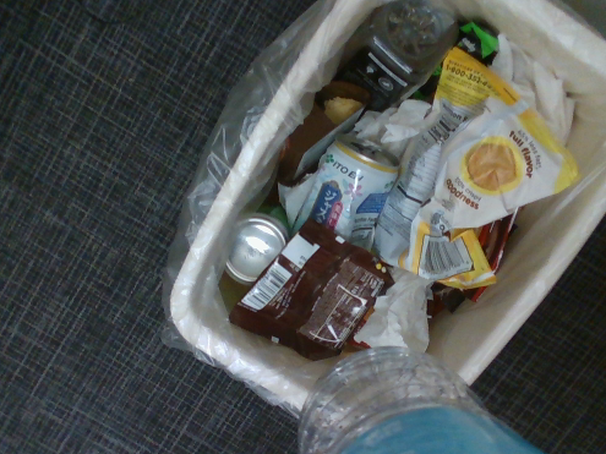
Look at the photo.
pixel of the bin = (604, 77)
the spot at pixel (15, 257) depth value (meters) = 0.913
